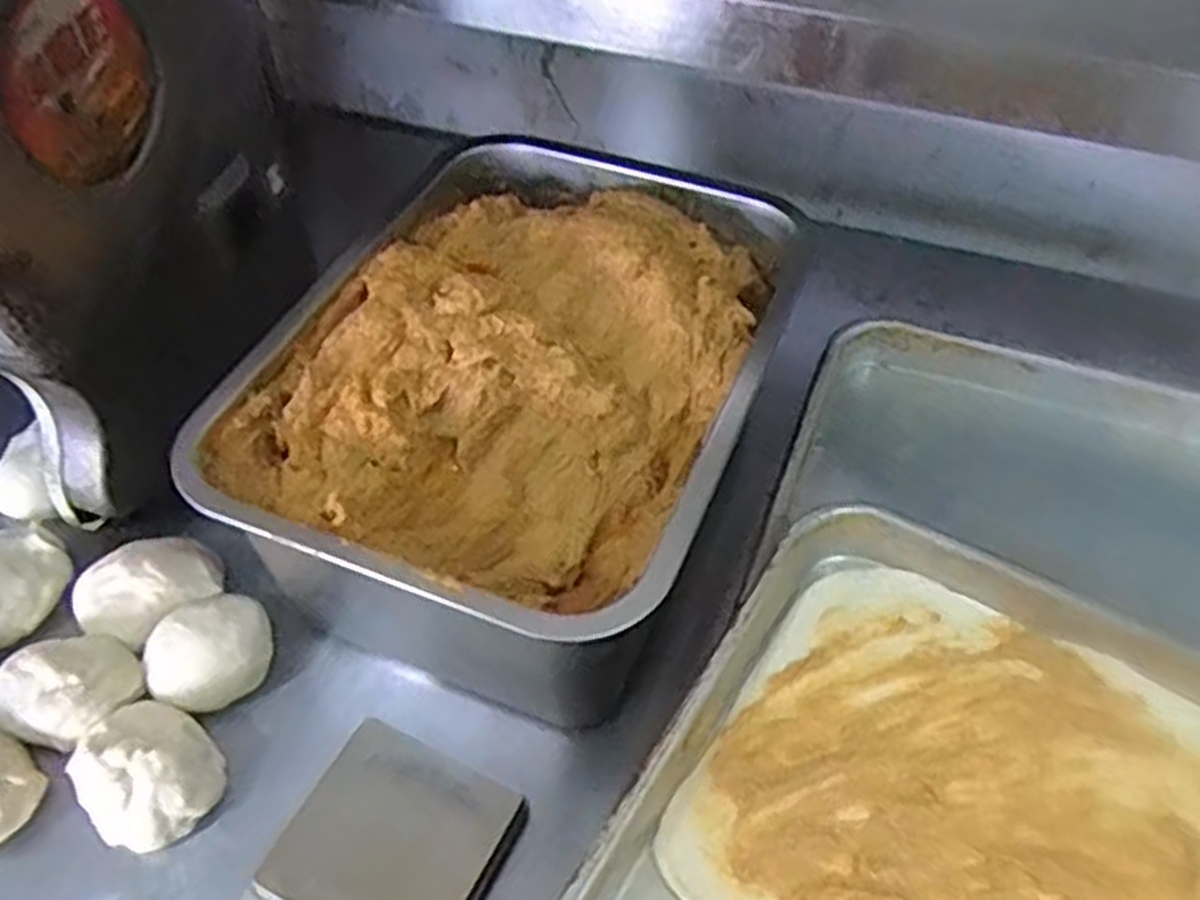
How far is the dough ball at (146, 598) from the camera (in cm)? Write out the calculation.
Edges: (83, 631), (203, 545)
True size ≈ 9.0 cm
Size in pixels = √((203 − 83)² + (631 − 545)²) = 148 px
Focal length ≈ 960 px
Distance = focal length × true size / size in pixels = 960 × 9.0 / 148 = 58.4 cm
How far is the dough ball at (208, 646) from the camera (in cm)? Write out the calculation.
Edges: (142, 653), (274, 653)
True size ≈ 7.6 cm
Size in pixels = 274 − 142 = 132 px
Distance = focal length × true size / size in pixels = 960 × 7.6 / 132 = 55.3 cm
